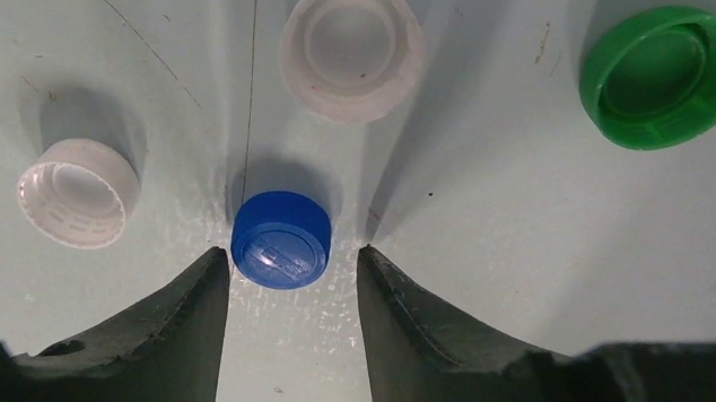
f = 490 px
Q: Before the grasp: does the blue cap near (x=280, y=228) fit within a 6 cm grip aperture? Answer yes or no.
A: Yes.
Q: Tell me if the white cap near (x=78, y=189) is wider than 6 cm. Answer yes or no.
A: No.
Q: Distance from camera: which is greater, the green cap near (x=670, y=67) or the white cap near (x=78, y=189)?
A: The white cap.
